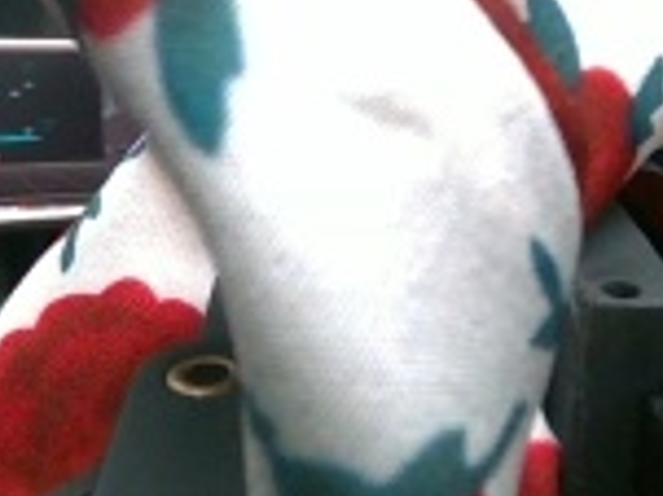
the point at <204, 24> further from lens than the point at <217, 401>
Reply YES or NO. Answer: NO.
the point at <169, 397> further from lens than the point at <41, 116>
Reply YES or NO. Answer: NO.
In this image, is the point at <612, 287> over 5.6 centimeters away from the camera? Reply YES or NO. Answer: YES.
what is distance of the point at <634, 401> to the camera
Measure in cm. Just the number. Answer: 8.2
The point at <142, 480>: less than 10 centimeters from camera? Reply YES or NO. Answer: YES.
